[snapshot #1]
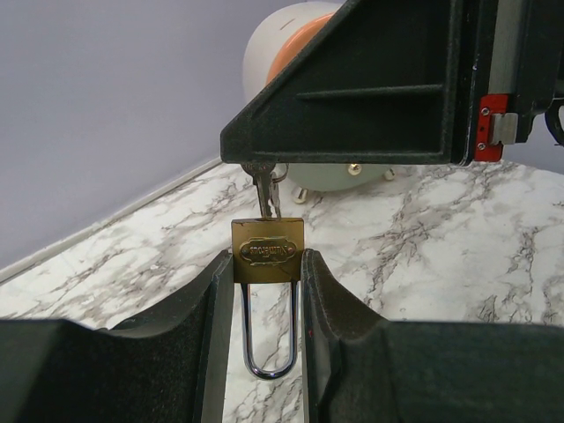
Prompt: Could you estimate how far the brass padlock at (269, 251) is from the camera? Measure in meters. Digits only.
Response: 0.139

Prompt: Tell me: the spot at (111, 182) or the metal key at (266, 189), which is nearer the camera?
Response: metal key at (266, 189)

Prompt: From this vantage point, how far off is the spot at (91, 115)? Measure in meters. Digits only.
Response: 0.510

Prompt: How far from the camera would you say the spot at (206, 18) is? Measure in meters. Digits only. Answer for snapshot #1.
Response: 0.583

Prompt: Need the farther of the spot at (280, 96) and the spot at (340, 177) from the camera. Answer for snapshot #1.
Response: spot at (340, 177)

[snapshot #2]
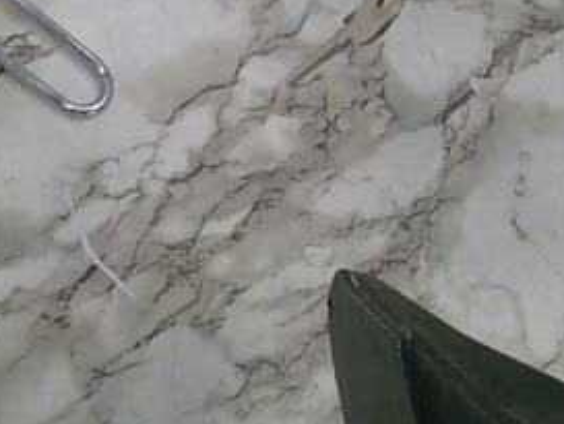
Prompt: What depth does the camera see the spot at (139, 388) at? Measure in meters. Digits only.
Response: 0.242

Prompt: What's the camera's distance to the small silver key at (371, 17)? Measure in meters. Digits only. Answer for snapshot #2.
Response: 0.345

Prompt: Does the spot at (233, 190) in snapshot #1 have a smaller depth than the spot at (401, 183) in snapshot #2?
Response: No

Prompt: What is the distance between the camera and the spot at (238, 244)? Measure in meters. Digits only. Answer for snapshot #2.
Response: 0.277

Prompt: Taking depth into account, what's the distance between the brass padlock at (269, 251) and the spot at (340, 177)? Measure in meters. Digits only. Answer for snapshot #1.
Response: 0.383

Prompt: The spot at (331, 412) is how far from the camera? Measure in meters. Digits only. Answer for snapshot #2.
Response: 0.274

